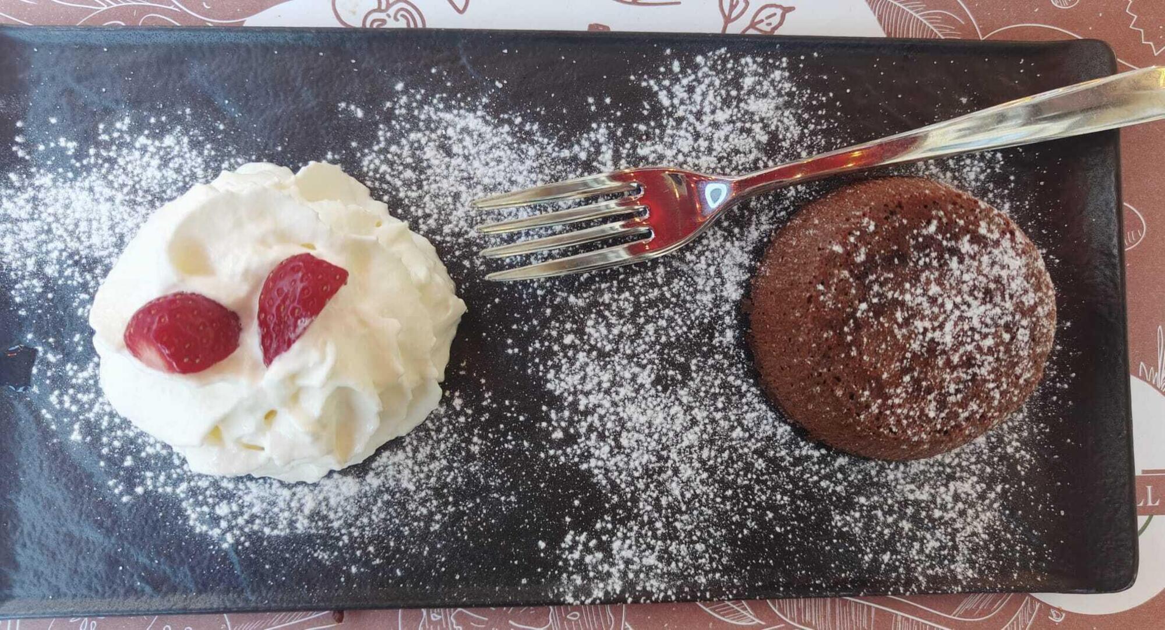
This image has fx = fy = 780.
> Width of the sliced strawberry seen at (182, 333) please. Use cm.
1.8
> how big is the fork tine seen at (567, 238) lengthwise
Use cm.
4.6
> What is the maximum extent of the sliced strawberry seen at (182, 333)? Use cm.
2.6
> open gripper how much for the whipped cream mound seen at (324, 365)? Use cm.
8.8
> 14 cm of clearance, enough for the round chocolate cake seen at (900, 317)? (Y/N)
Y
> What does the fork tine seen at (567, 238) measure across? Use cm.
0.4
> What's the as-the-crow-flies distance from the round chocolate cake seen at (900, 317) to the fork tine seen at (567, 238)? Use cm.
8.9
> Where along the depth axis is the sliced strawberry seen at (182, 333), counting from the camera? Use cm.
16.9
